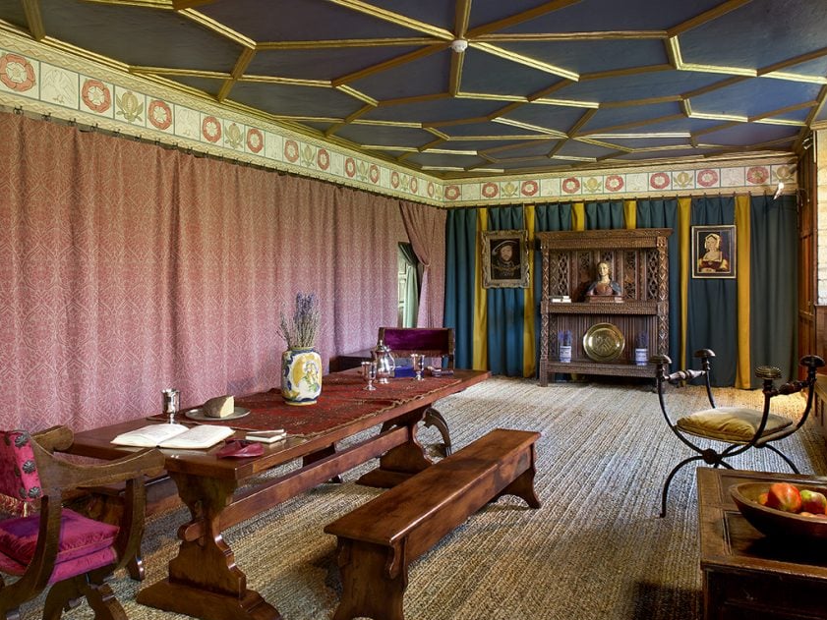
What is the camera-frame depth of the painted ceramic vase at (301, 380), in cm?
314.8
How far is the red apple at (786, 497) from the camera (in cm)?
190.2
